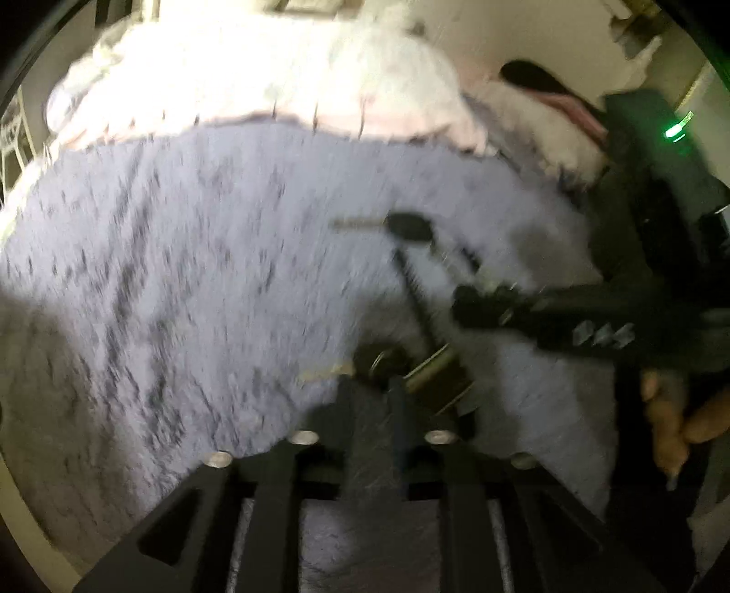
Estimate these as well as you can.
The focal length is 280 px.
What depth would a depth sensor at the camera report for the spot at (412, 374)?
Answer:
14.5 cm.
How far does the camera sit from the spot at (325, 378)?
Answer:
14.1 cm.
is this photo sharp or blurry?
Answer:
it's pretty blurry, especially around the small items in the middle.
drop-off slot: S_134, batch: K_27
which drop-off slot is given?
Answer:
the drop-off slot is S_134.
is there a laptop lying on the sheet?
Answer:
no, there isn't
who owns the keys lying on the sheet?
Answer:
can't tell from the photo
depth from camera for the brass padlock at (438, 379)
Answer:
14.5 cm.
